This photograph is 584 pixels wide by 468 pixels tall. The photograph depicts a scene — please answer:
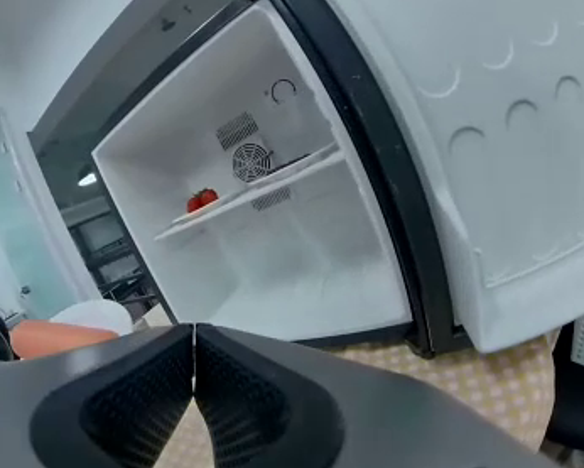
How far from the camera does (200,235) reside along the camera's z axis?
19.51 inches

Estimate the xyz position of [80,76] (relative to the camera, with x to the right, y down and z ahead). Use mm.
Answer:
(-1134, -908, 936)

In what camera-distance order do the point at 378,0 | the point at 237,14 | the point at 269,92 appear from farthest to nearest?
the point at 269,92 → the point at 237,14 → the point at 378,0

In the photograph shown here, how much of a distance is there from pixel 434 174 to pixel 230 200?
265mm

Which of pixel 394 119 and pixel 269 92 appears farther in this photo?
pixel 269 92

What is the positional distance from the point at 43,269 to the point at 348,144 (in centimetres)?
195.5

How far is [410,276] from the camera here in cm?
24.5

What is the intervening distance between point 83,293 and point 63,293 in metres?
0.163

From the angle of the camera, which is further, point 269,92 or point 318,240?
point 318,240

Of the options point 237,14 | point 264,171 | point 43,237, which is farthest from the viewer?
point 43,237

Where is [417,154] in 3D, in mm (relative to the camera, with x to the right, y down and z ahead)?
(100, -58, 198)

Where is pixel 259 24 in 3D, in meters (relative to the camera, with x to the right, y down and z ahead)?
(-0.019, -0.215, 0.218)

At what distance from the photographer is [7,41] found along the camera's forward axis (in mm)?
794

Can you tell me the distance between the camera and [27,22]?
0.751m

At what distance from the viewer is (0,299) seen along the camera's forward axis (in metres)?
1.430

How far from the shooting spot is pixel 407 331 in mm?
303

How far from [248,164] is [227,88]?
0.142m

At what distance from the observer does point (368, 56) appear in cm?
17.4

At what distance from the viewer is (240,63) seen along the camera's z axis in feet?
0.960

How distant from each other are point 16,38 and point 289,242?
2.390 m

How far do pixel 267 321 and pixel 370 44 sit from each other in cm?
37.5

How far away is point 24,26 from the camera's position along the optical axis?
0.758m

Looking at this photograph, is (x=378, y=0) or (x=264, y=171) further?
(x=264, y=171)
